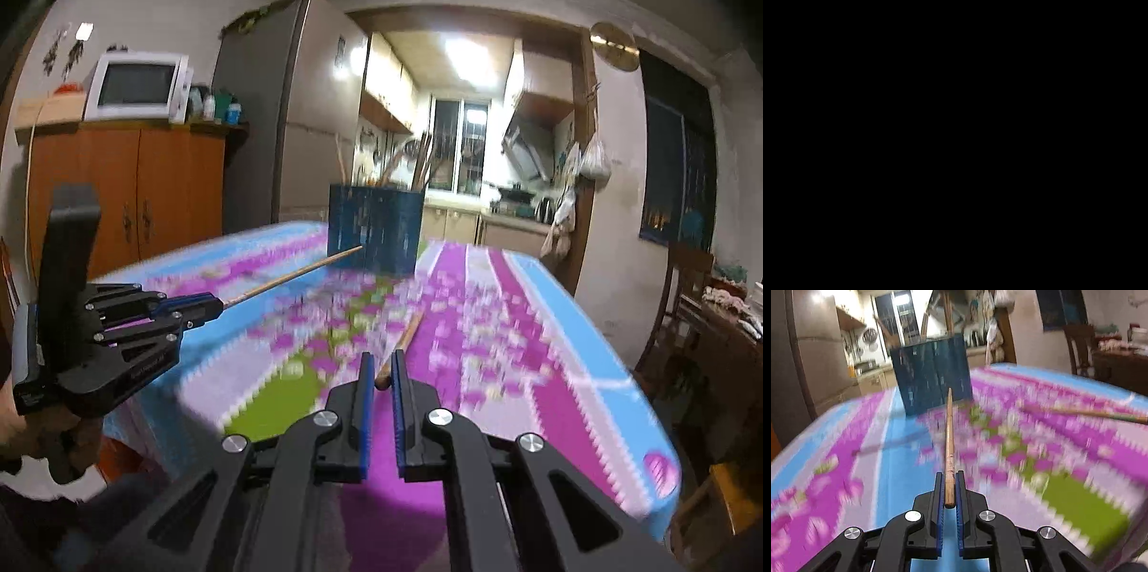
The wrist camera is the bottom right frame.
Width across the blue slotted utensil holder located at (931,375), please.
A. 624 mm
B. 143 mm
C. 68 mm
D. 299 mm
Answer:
B. 143 mm
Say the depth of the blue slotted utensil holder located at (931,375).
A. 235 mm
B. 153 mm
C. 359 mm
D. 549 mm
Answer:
C. 359 mm
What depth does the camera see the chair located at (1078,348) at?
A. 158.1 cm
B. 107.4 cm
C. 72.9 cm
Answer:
A. 158.1 cm
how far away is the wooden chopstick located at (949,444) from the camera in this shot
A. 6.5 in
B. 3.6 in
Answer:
A. 6.5 in
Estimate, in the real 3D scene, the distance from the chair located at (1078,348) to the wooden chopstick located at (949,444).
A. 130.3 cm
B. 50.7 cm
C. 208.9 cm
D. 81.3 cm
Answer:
C. 208.9 cm
